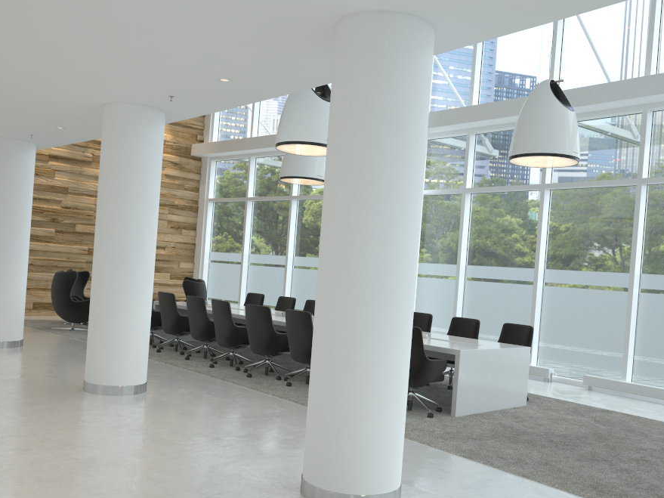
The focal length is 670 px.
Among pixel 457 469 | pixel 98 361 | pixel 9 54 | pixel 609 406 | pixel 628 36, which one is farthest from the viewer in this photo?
pixel 628 36

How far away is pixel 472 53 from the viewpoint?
41.6 ft

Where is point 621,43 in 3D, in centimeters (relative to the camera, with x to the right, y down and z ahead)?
(447, -317, 1058)

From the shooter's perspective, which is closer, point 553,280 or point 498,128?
point 553,280

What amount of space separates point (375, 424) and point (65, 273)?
32.5 ft

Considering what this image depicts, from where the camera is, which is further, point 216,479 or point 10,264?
point 10,264

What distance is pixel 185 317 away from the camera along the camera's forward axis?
34.3ft

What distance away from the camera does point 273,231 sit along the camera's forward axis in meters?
16.3

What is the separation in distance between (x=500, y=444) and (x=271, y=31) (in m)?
4.08

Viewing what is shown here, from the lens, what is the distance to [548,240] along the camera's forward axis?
11.2 metres

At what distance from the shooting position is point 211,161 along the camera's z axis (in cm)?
1779

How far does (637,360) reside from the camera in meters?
9.91

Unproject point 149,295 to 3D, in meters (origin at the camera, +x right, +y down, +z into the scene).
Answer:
(-2.00, 0.51, 7.30)

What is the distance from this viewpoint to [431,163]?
13153 millimetres

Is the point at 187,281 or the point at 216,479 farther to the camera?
the point at 187,281

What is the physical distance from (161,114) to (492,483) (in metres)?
5.05

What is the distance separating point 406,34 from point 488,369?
14.8 feet

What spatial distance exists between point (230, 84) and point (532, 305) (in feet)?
23.0

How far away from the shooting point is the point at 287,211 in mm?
15988

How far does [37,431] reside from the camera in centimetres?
538

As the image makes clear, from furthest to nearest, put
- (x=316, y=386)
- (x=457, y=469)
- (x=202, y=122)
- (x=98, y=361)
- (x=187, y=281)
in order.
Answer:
1. (x=202, y=122)
2. (x=187, y=281)
3. (x=98, y=361)
4. (x=457, y=469)
5. (x=316, y=386)

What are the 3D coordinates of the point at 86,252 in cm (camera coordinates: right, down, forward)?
(-584, 9, 1587)

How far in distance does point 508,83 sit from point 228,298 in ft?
28.9
